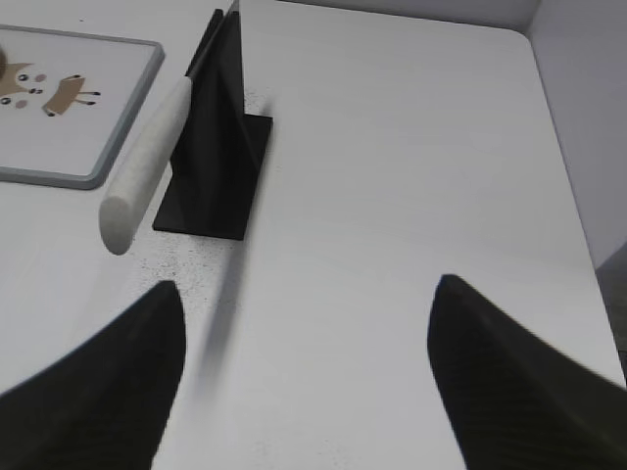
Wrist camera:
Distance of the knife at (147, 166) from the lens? Around 26.3 cm.
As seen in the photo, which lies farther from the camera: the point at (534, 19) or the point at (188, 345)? My answer is the point at (534, 19).
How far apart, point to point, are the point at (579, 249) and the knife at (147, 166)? About 37.3 cm, straight-line.
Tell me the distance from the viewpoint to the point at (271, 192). That's 44.9 cm.
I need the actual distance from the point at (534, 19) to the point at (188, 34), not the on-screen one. They're about 44.9 cm apart.
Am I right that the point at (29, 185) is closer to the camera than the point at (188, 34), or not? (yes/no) Yes.
